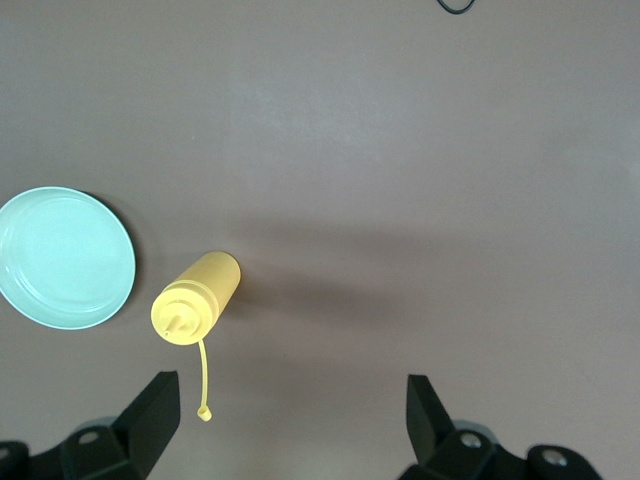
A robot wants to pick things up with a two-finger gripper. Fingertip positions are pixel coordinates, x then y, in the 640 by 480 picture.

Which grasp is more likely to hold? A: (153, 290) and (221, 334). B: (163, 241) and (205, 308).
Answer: A

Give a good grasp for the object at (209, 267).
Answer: [[157, 282], [218, 335]]

